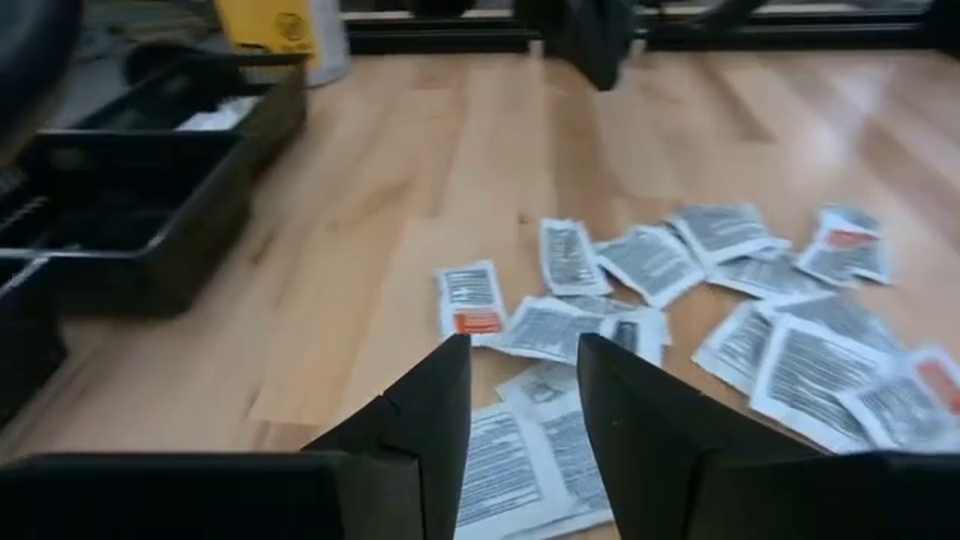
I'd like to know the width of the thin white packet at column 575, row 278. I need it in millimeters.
Something like 30 mm.
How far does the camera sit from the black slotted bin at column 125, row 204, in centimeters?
The black slotted bin at column 125, row 204 sits about 31 cm away.
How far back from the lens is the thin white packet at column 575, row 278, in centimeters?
Looks like 25 cm.
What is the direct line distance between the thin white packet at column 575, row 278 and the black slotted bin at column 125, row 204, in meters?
It comes to 0.29 m.
